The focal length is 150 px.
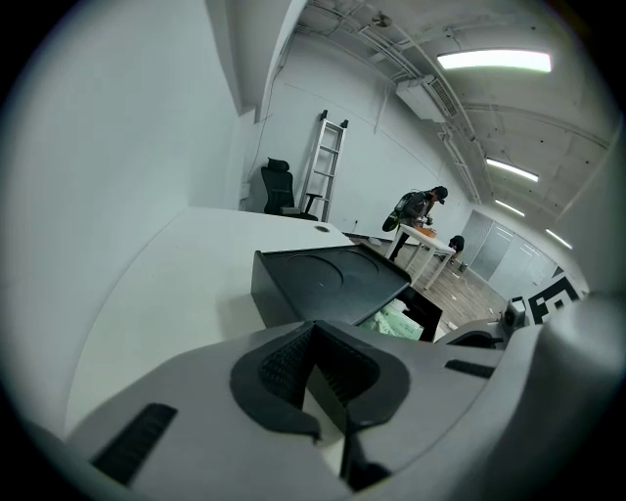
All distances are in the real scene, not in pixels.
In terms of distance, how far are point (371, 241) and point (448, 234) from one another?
14.917ft

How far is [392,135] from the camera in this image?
2225mm

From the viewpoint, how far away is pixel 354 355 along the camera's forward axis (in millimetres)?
71

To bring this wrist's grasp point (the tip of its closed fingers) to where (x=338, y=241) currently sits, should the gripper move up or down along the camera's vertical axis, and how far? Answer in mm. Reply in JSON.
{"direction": "up", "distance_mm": 81}

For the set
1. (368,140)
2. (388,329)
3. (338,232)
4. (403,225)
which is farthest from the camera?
(368,140)

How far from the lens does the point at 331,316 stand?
0.141 metres

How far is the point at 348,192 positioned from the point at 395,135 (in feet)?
5.086

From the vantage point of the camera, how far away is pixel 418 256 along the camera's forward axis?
129.91 inches

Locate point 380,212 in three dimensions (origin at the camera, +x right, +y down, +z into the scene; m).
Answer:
(1.507, -0.803, 3.083)

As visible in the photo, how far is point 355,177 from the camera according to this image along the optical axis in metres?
2.456

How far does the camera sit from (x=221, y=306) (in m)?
0.184

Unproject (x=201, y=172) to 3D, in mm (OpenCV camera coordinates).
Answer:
(-488, -333, 513)

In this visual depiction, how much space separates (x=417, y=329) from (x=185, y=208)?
0.704m

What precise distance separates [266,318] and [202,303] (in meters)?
0.098

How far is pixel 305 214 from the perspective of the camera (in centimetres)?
199.0

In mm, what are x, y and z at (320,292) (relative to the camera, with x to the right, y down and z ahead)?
(8, 51, 169)

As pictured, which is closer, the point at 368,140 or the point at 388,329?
the point at 388,329

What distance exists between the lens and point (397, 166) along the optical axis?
2.612 metres

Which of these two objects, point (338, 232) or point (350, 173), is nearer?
point (338, 232)

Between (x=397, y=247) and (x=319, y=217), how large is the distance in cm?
146.3

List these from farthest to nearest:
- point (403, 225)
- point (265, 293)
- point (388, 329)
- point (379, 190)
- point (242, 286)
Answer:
point (379, 190), point (403, 225), point (242, 286), point (388, 329), point (265, 293)

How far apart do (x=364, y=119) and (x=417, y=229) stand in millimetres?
2006

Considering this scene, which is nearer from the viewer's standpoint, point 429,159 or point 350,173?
point 350,173

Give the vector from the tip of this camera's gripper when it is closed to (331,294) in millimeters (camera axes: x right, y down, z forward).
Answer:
(13, 1, 61)

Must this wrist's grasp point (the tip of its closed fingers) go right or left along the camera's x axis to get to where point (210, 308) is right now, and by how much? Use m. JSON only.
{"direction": "left", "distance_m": 0.152}

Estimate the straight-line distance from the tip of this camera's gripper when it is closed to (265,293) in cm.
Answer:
8.8

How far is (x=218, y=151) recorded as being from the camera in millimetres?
687
